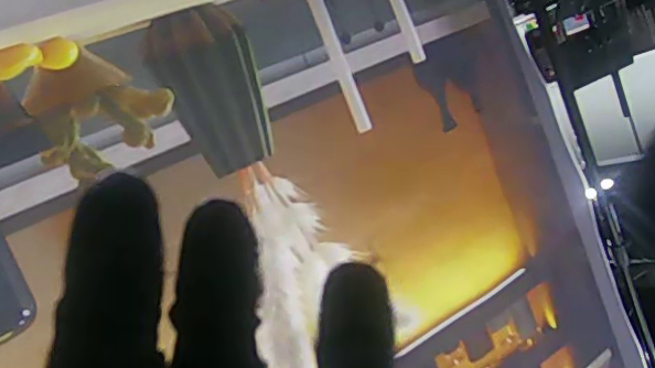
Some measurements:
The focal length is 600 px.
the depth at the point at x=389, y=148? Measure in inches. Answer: 32.2 in
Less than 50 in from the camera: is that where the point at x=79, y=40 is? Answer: yes
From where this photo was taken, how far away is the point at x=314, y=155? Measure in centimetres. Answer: 75.4 cm
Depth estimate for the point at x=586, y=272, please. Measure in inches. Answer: 39.0 in
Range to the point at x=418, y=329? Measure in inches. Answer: 31.5 in
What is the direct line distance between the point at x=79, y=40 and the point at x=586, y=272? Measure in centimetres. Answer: 80.5 cm
